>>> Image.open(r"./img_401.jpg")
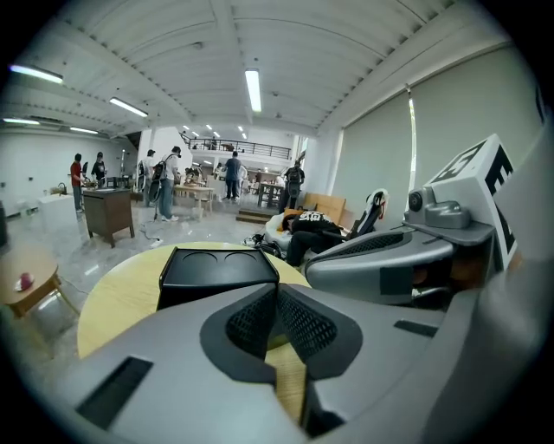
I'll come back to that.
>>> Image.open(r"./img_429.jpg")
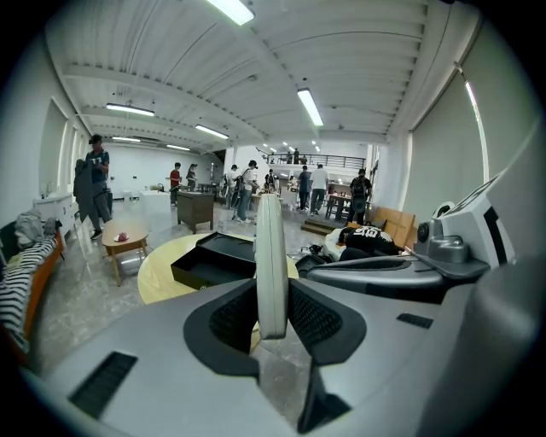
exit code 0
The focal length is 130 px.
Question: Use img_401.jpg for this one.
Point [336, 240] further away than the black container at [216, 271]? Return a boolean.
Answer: true

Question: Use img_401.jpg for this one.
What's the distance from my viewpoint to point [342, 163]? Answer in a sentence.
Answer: The camera is separated from point [342, 163] by 257 centimetres.

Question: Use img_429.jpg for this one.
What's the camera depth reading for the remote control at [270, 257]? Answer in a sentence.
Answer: By my estimate, the remote control at [270, 257] is 9 centimetres from the camera.

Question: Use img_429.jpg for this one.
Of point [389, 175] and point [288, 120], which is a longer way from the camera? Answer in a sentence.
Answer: Comparing how far point [389, 175] and point [288, 120] are from the camera, the farther is point [288, 120].

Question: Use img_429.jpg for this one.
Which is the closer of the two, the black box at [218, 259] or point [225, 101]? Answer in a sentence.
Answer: When the black box at [218, 259] and point [225, 101] are compared by distance to the camera, the closer is the black box at [218, 259].

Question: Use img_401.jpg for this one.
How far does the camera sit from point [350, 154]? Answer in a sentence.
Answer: By my estimate, point [350, 154] is 230 centimetres from the camera.

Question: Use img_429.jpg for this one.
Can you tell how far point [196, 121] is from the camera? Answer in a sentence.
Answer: Point [196, 121] appears at a camera distance of 306 centimetres.

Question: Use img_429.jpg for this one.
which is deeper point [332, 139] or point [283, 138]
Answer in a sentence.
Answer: Ranking point [332, 139] and point [283, 138] by depth, the farther comes out as point [283, 138].

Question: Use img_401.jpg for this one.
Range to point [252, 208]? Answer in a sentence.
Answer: The estimated depth of point [252, 208] from the camera is 407 centimetres.

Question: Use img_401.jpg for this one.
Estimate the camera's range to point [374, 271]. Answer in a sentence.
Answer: By my estimate, point [374, 271] is 6 centimetres from the camera.

